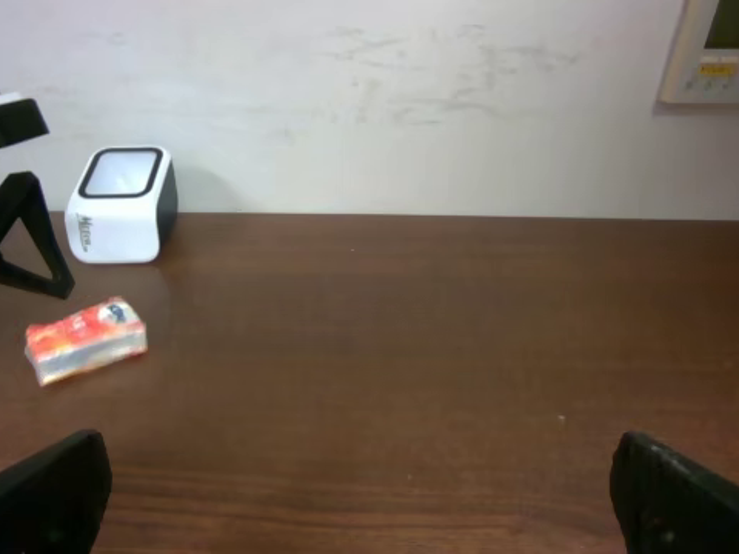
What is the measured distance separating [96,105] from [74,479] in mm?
594

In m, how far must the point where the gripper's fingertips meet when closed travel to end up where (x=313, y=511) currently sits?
0.200

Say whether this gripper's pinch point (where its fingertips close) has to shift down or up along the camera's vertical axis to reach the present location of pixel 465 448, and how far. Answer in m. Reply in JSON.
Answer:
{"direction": "down", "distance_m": 0.072}

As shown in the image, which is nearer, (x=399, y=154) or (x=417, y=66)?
(x=417, y=66)

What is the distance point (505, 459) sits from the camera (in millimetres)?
305

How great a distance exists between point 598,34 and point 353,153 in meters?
0.291

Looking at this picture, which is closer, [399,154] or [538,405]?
[538,405]

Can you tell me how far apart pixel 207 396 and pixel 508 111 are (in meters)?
0.447

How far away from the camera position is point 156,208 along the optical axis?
0.489 meters

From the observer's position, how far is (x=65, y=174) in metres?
0.602

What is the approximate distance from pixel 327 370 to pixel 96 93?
43.5 cm

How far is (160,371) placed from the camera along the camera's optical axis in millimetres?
364

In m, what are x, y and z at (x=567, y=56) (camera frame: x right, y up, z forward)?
(0.214, 0.239, 0.543)

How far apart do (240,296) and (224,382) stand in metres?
0.119

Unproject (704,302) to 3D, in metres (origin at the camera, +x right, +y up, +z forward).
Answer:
(0.310, -0.023, 0.470)

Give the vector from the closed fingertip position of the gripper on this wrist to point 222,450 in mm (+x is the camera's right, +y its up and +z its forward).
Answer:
(-87, -72, 209)

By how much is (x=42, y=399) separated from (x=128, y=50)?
0.388 m

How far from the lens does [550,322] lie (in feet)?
1.423

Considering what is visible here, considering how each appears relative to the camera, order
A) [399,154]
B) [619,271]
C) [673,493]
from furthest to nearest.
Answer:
[399,154], [619,271], [673,493]

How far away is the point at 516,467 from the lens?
30.0 cm

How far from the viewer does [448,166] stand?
605 mm

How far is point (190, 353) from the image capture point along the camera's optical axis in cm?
38.5

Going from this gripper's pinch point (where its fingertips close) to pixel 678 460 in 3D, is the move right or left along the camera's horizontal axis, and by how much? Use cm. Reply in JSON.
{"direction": "right", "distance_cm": 5.2}

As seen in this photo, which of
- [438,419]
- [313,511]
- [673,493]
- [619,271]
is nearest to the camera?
[673,493]

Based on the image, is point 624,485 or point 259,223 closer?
point 624,485

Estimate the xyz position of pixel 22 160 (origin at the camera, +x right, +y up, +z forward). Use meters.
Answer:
(-0.425, 0.142, 0.592)

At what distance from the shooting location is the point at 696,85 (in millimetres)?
553
